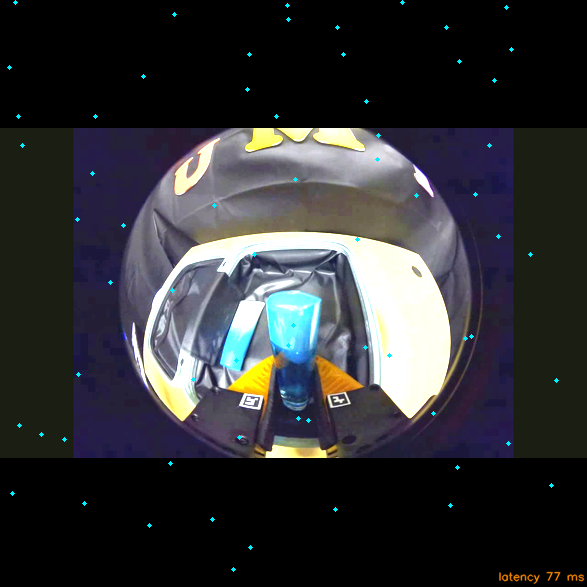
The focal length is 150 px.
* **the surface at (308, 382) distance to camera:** 11 centimeters.
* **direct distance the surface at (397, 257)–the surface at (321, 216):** 31 centimeters.
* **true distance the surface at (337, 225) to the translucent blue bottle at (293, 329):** 57 centimeters.
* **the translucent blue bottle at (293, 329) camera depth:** 9 centimeters.
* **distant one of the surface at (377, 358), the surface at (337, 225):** The surface at (337, 225).
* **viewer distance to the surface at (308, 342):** 9 centimeters.
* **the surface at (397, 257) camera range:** 37 centimeters.
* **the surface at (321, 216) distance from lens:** 45 centimeters.
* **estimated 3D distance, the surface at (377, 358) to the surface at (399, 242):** 63 centimeters.
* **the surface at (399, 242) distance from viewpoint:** 47 centimeters.
